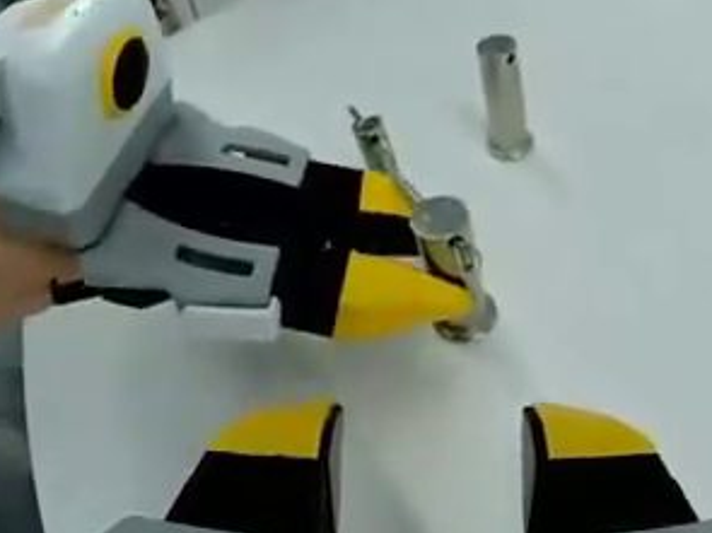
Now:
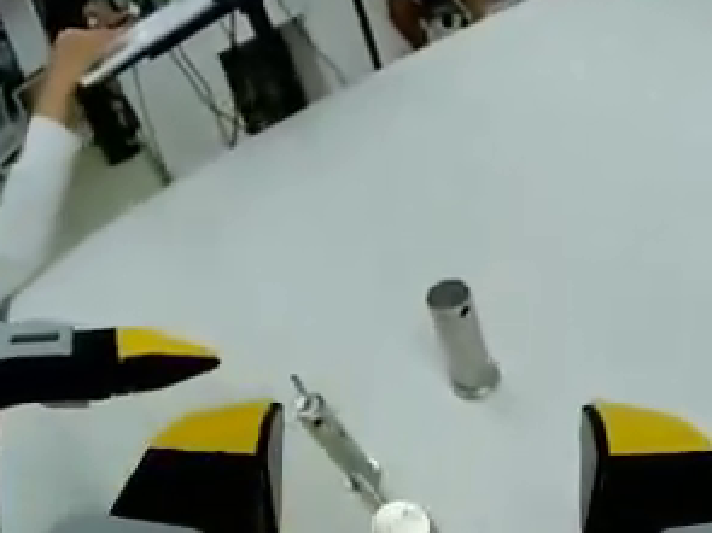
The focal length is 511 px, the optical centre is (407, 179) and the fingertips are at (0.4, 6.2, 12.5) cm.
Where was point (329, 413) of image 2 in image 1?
[384, 133]
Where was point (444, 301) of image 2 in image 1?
[492, 48]
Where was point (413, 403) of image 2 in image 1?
[451, 157]
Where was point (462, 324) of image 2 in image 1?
[506, 71]
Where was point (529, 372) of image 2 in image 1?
[560, 154]
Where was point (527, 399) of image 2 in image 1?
[556, 173]
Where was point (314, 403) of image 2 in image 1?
[371, 124]
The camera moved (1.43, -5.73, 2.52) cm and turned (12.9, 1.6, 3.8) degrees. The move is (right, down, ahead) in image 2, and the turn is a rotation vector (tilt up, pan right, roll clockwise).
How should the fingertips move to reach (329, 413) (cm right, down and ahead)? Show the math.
Match in image 1: (384, 133)
Lens distortion: too large to triangulate
Estimated depth ≈ 18.0 cm
Right of the camera ≈ -3.0 cm
Down from the camera ≈ 9.0 cm
Offset = (right, down, depth) - fingertips = (-3.0, 9.0, 18.0) - (0.4, 6.2, 12.5) = (-3.4, 2.8, 5.5) cm
Between the fingers? no
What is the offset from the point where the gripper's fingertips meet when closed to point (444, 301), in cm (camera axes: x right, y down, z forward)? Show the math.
Match in image 1: (492, 48)
Lens distortion: small
With the camera's turn undone = (492, 48) rotated by (-12.9, -1.6, -3.8) degrees = (470, 161)
Shift in y = 161 - 301 = -140 px
Pixels from centre = 161 - 179 = -18 px
Depth = (focal length × move down - pixels from centre × move ahead) / shift = (511 × (-5.73) - (-18) × 2.52) / (-140) = (-2928.03 - (-45.36)) / (-140) = -2882.67 / (-140) = 20.6 cm
Right of the camera = (x - centre x) × depth / focal length = (444 - 407) × 20.6 / 511 = 1.5 cm
Down from the camera = (y - centre y) × depth / focal length = (301 - 179) × 20.6 / 511 = 4.9 cm
Offset = (right, down, depth) - fingertips = (1.5, 4.9, 20.6) - (0.4, 6.2, 12.5) = (1.1, -1.3, 8.1) cm
Between the fingers? no
